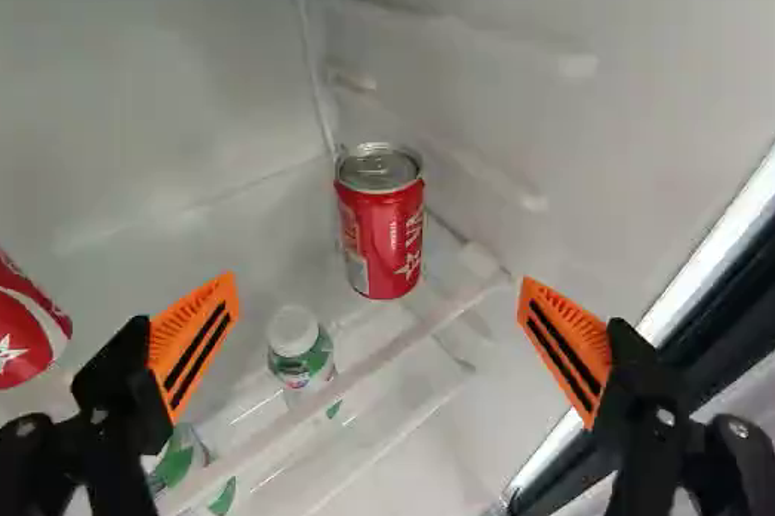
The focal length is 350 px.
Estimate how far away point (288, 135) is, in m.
0.401
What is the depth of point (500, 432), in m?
0.397
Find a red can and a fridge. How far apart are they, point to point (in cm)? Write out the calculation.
Red can: pixel (380, 187), depth ≈ 19.9 cm
Fridge: pixel (137, 79), depth ≈ 30.5 cm
Offset in the image plane ≈ 23.6 cm
Depth offset = 30.5 − 19.9 = 10.6 cm
Total distance = √(offset in the image plane² + depth offset²) = √(23.6² + 10.6²) = 25.9 cm
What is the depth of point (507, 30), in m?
0.193
